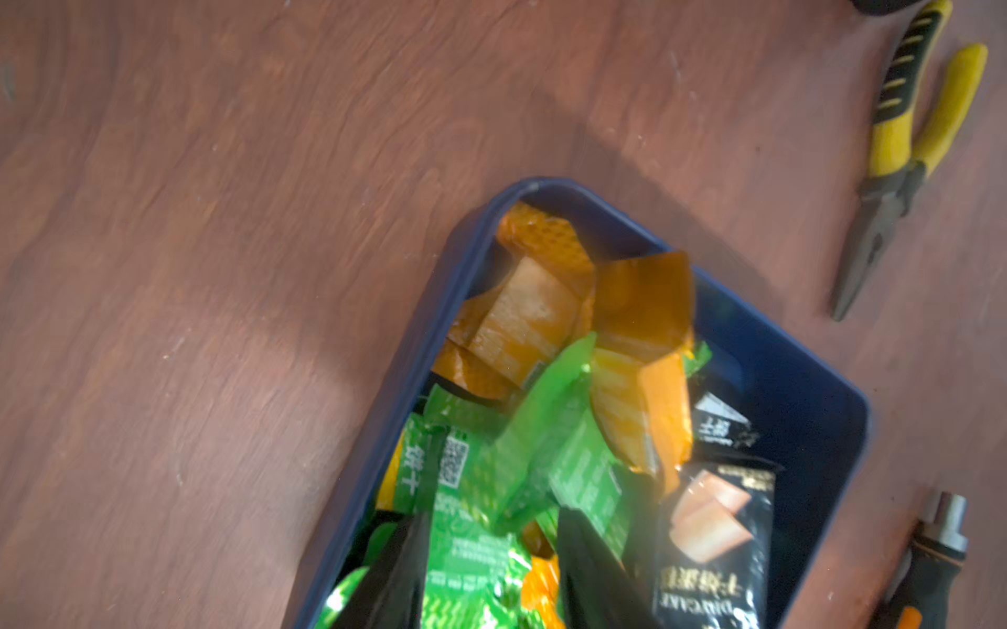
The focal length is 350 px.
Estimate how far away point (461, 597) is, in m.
0.124
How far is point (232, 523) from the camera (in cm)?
13.8
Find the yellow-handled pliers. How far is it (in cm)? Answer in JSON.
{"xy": [903, 160], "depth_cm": 19.5}
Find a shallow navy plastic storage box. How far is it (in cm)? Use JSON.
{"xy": [809, 413], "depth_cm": 16.4}
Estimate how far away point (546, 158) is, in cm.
15.3
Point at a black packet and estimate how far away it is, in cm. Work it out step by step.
Pixel: (711, 568)
Endpoints: (656, 536), (769, 548)
Apparent span = √((769 − 656)² + (548 − 536)²) = 114 px
Actual span ≈ 4.3 cm
Distance from the camera = focal length × actual span ÷ apparent span = 350 × 4.3 ÷ 114 = 13.2 cm
